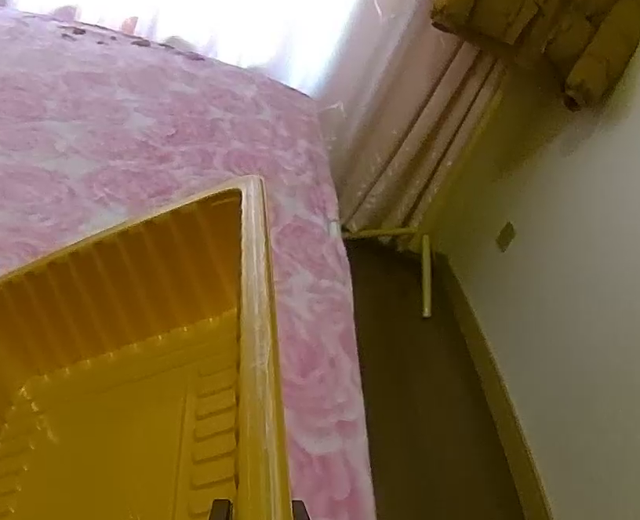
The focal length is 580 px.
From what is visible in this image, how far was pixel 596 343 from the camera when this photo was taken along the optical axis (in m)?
1.385

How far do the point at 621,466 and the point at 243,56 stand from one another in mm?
1661

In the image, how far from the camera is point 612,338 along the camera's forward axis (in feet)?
4.374

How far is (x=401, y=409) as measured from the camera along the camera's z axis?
1.540 metres

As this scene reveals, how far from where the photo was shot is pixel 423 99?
6.494 feet

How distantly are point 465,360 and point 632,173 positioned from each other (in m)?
0.823

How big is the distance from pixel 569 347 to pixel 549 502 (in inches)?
16.43

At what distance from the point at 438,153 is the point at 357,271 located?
51.6cm

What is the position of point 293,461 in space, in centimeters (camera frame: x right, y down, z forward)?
(-1.7, 13.6, 38.0)

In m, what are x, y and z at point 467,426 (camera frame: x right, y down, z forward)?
(0.428, 0.460, 1.593)

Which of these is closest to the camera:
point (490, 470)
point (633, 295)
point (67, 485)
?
point (67, 485)

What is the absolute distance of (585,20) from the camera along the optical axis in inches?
62.87

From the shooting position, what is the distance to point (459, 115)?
1.970 m

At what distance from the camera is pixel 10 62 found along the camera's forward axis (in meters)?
0.887

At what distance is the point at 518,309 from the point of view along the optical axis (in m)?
1.773

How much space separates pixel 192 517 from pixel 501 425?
1.595 metres

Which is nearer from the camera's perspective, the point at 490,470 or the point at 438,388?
the point at 490,470

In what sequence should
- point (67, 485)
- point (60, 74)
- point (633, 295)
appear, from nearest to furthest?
point (67, 485)
point (60, 74)
point (633, 295)

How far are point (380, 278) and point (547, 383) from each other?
0.746 m

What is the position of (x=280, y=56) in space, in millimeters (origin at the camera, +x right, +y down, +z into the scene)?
(-119, -699, 1911)

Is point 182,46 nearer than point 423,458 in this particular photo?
No

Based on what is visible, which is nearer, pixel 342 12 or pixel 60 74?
pixel 60 74

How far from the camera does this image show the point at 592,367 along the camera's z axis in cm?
137.1
